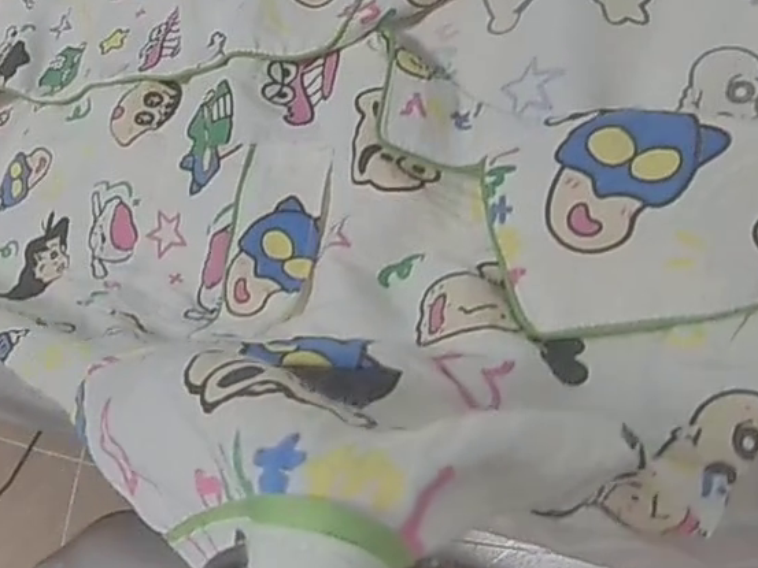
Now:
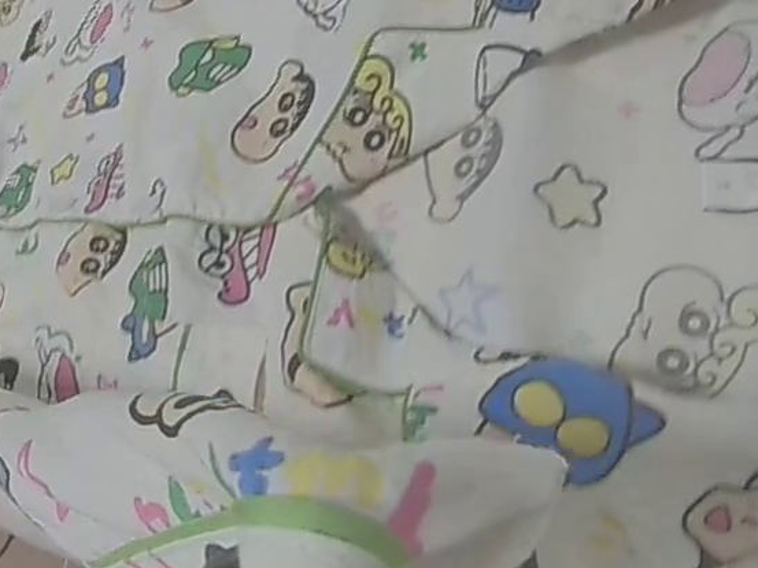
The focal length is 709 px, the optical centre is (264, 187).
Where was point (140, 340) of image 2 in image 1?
[201, 171]
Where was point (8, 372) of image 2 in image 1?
[59, 230]
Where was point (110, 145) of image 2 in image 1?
[162, 15]
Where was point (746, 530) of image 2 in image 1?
out of view
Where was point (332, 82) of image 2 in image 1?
out of view
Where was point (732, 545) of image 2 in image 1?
out of view
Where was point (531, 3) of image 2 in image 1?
out of view
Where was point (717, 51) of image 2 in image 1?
out of view
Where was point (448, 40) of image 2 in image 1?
out of view
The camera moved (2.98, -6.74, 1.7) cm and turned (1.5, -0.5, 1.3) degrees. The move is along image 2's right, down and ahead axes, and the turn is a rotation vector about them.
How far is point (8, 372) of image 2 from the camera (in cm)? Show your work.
Match in image 1: (59, 230)
Lens distortion: too large to triangulate
Estimated depth ≈ 38.0 cm
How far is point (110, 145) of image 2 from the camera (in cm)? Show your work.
Match in image 1: (162, 15)
Lens distortion: small
With the camera's turn undone = (162, 15) rotated by (-1.5, 0.5, -1.3) degrees = (165, 37)
Parallax in y = 37 - 145 = -108 px
Pixels from centre = 37 - 187 = -150 px
Depth = (focal length × move down - pixels from centre × move ahead) / parallax = (709 × (-6.74) - (-150) × 1.7) / (-108) = (-4778.66 - (-255)) / (-108) = -4523.66 / (-108) = 41.9 cm
